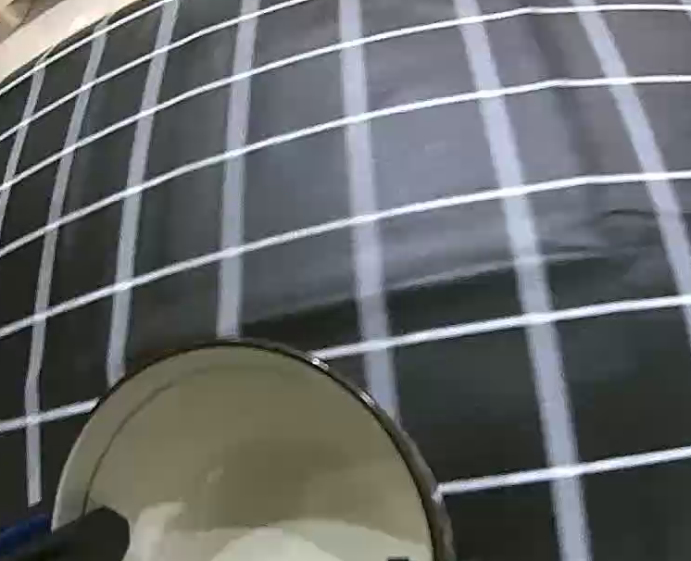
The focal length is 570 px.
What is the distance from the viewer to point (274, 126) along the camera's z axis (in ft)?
0.871

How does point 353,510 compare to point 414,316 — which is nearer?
point 353,510

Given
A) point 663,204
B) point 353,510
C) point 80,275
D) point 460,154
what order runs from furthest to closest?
1. point 80,275
2. point 460,154
3. point 663,204
4. point 353,510

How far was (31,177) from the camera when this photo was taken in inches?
12.66

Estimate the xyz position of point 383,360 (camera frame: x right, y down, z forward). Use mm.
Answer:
(14, 29, 203)

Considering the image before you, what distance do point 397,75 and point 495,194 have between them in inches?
3.28

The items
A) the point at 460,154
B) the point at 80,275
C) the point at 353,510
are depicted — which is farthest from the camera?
the point at 80,275

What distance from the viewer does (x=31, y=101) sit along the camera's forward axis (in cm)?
36.3

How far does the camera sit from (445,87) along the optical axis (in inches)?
9.69

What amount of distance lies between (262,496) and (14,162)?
311 millimetres

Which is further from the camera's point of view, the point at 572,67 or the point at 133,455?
the point at 572,67

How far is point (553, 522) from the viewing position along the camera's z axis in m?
0.164

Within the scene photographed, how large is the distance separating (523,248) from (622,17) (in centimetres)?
14.7

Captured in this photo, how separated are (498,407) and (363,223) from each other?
91 millimetres

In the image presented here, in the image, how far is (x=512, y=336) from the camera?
19.2cm

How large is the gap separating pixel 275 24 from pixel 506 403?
0.243m

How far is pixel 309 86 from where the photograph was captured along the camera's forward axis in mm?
270

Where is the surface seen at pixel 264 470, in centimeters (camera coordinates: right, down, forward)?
(-2.5, 5.5, 16.0)

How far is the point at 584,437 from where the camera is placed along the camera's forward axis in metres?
0.171

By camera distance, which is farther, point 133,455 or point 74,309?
point 74,309

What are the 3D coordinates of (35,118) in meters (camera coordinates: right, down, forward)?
(-0.219, -0.128, 0.350)

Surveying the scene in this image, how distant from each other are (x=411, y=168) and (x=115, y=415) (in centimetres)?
14.8

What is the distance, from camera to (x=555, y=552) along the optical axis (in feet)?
0.523
